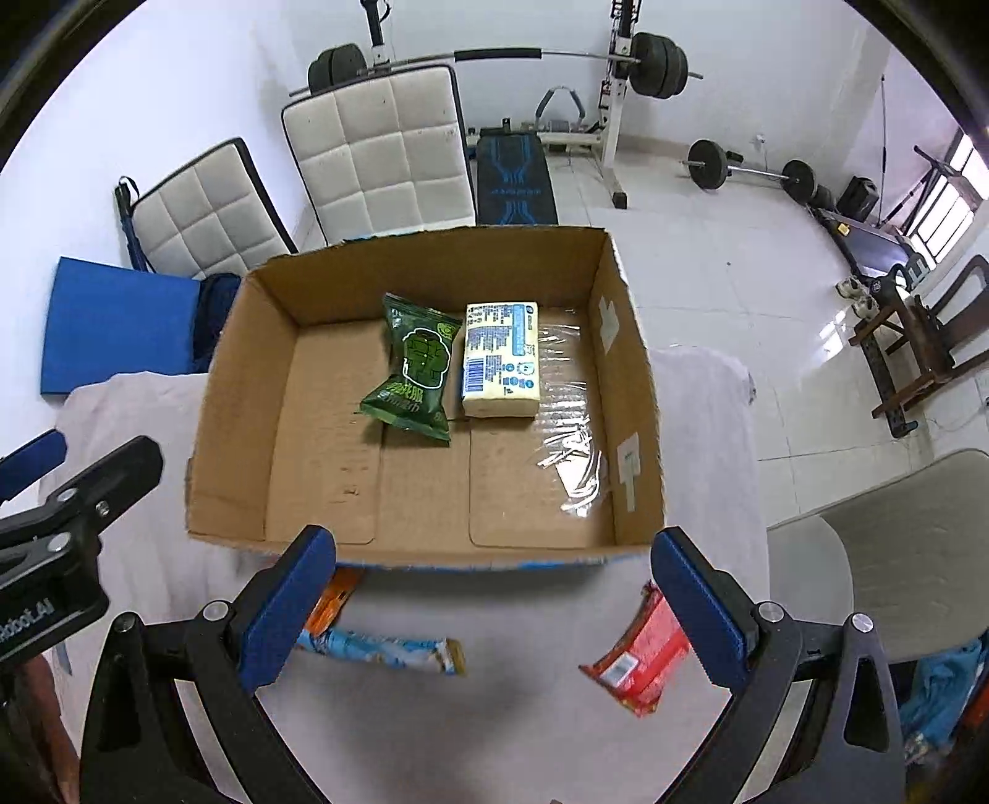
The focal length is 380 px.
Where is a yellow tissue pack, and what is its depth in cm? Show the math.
Location: (502, 359)
Edges: (499, 302), (501, 417)
Span in the image = sqrt((501 - 499)**2 + (417 - 302)**2) = 115 px
Actual span ~ 10.5 cm
Depth = focal length * actual span / span in the image = 380 * 10.5 / 115 = 34.7 cm
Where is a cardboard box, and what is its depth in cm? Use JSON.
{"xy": [217, 409], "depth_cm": 27.1}
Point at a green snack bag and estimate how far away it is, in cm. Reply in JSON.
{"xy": [418, 368], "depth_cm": 32.6}
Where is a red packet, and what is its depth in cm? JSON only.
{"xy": [643, 662], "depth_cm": 26.1}
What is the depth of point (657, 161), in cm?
170.0
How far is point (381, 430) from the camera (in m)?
0.356
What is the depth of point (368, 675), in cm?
27.1
